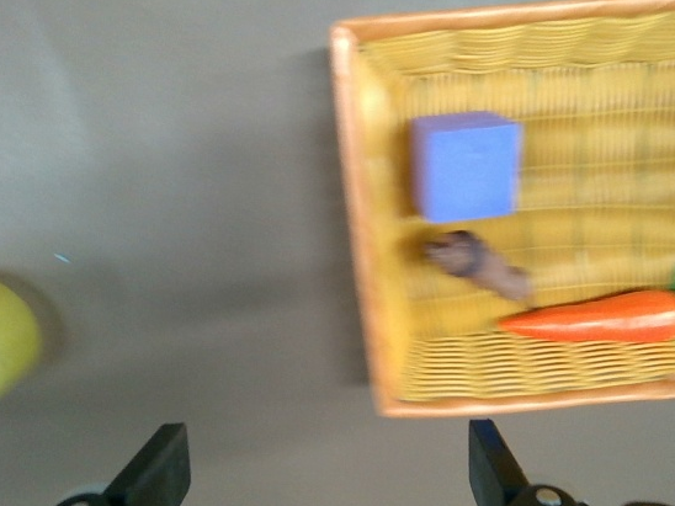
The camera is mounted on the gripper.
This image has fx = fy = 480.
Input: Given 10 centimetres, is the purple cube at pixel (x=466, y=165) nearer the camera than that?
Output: No.
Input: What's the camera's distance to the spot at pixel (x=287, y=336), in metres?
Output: About 0.422 metres.
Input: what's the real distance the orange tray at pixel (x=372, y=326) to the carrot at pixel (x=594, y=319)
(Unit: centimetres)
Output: About 18.8 centimetres.
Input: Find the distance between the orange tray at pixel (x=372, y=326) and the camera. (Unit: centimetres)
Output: About 33.8 centimetres.
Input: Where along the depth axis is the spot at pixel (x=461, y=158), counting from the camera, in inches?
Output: About 12.0 inches.
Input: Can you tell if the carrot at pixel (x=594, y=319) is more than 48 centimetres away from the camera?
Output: No.
